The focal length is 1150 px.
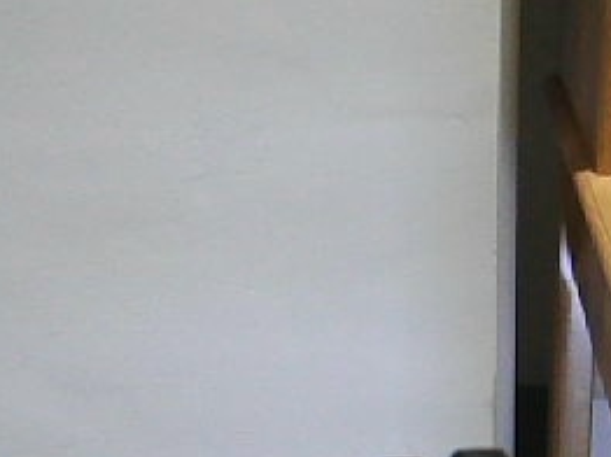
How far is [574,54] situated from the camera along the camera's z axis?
0.817 metres

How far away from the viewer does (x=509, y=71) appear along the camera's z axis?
2.389 ft

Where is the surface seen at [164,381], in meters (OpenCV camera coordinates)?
(-0.101, 0.111, 0.850)

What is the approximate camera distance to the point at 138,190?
79.0 cm

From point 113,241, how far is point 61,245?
35mm

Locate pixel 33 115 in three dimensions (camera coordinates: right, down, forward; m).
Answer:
(-0.173, -0.073, 0.773)

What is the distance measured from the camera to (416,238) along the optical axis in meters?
0.787

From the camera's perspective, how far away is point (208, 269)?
81.0 cm

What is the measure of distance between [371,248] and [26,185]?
0.763 feet

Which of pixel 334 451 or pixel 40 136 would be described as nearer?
pixel 40 136

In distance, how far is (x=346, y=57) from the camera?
2.419 ft

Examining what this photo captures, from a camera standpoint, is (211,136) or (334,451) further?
(334,451)

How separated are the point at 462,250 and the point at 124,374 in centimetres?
26.1

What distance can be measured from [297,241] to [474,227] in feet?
0.399

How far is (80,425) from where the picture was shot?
2.858ft

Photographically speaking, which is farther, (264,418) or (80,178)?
(264,418)

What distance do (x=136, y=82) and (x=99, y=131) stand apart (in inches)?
1.69

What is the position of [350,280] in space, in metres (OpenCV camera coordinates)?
(0.032, 0.037, 0.805)

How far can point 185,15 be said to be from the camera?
0.736 meters

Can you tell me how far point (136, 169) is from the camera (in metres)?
0.783

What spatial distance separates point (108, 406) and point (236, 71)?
0.276 metres
